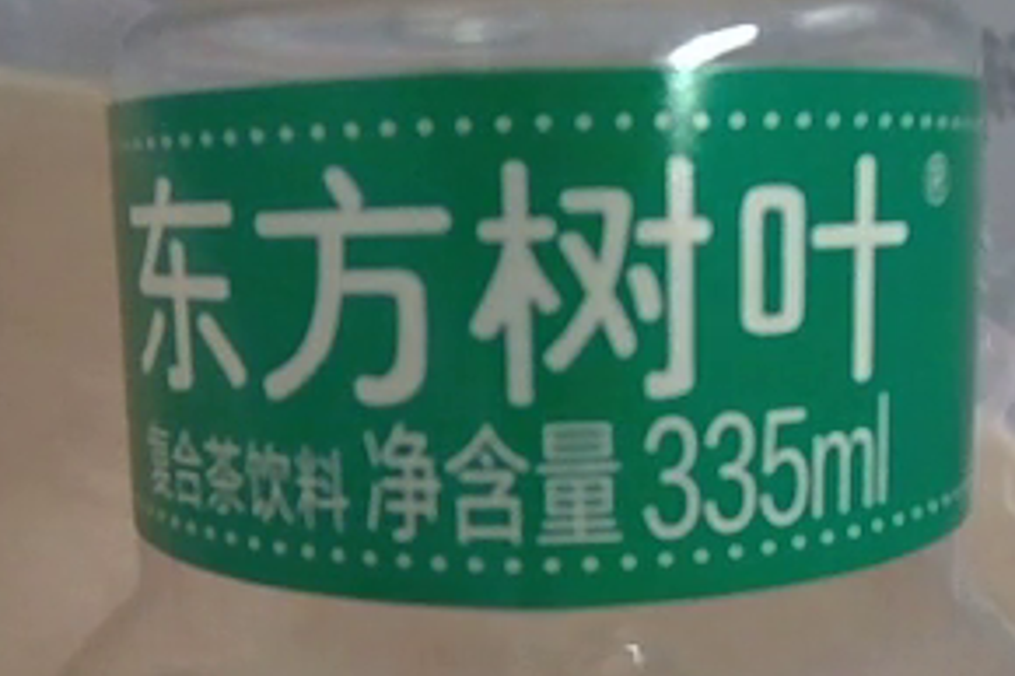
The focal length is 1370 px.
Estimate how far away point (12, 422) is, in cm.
15.6
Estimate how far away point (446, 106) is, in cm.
7.2
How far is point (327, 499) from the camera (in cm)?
7.5
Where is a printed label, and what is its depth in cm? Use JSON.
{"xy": [491, 338], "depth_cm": 7.3}
